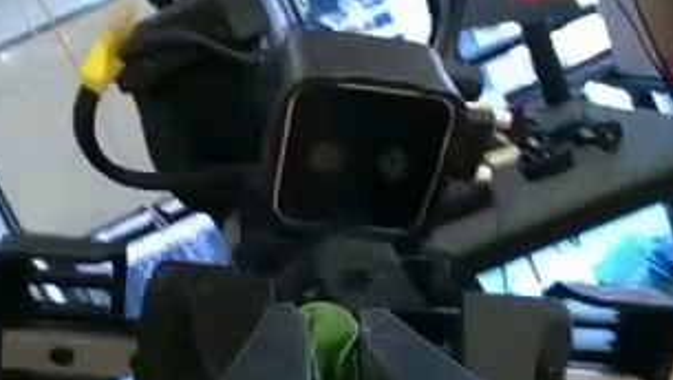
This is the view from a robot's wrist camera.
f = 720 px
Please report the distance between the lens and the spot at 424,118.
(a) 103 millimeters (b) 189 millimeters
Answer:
(b) 189 millimeters
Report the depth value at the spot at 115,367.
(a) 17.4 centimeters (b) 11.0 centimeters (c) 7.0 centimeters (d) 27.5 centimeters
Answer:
(a) 17.4 centimeters
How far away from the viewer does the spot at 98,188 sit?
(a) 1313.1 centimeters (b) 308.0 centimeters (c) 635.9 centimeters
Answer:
(b) 308.0 centimeters
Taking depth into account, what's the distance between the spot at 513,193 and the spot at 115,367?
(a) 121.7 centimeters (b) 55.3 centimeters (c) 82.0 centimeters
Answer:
(c) 82.0 centimeters
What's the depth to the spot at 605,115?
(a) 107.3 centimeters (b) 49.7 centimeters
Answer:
(a) 107.3 centimeters
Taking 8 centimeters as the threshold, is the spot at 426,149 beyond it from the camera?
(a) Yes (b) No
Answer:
(a) Yes
